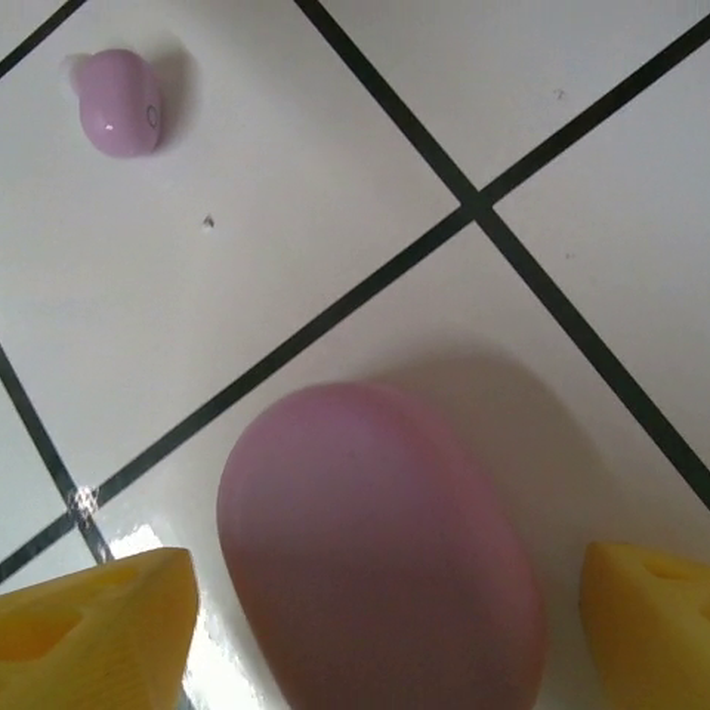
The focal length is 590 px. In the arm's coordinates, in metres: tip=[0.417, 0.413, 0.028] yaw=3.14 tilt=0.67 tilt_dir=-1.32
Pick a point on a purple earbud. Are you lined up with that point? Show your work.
Purple earbud: pixel (120, 101)
Where the gripper would land if it went straight down: (388, 576)
Offset right in the picture ≈ -0.054 m
Offset up in the picture ≈ 0.092 m
Picture right, in the arm's axes = (cos(yaw), sin(yaw)) = (cos(3.14), sin(3.14)) = (-1.000, 0.002)
Picture up, in the arm's axes = (-sin(yaw), cos(yaw)) = (-0.002, -1.000)
Move = offset right * picture right + offset up * picture up = -0.054 * (-1.000, 0.002) + 0.092 * (-0.002, -1.000) = (0.054, -0.092) m
New position = tip + move = (0.417, 0.413) + (0.054, -0.092) = (0.471, 0.321) m
Distance to move = sqrt(0.054^2 + (-0.092)^2) = 0.107 m
Lined up (within 0.02 m)? 0.107 >= 0.02, so no
